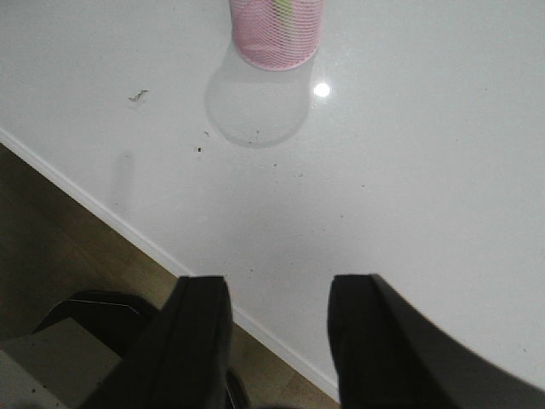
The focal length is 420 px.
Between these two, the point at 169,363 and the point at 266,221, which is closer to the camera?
the point at 169,363

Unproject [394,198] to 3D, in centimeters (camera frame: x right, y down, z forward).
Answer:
(9.4, 0.3, 33.2)

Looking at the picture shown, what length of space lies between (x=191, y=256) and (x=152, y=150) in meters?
0.098

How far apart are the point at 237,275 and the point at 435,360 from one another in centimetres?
24.6

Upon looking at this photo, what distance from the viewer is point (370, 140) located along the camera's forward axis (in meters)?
0.349

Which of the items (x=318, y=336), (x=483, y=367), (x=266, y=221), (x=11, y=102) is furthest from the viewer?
(x=11, y=102)

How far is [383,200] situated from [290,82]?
132 millimetres

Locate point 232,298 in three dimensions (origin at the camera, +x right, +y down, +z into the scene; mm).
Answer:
(-31, 75, 305)

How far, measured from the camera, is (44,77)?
37.4 centimetres

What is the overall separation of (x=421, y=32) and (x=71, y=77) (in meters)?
0.317

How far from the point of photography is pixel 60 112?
36.3 cm

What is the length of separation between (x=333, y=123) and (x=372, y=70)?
0.210 ft

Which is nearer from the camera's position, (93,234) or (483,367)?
(483,367)

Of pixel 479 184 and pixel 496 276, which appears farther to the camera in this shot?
pixel 479 184

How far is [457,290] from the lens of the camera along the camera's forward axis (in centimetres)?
30.8

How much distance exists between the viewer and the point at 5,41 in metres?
0.389

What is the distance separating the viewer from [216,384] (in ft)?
0.278

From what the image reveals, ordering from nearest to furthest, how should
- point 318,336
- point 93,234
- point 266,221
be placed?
point 318,336 < point 266,221 < point 93,234

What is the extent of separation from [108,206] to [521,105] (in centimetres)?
35.3

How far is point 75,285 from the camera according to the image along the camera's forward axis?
1.078m

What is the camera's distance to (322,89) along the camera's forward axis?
1.200ft

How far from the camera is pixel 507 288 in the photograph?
1.011ft

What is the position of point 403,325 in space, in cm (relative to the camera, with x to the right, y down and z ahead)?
(2.6, 2.7, 8.7)
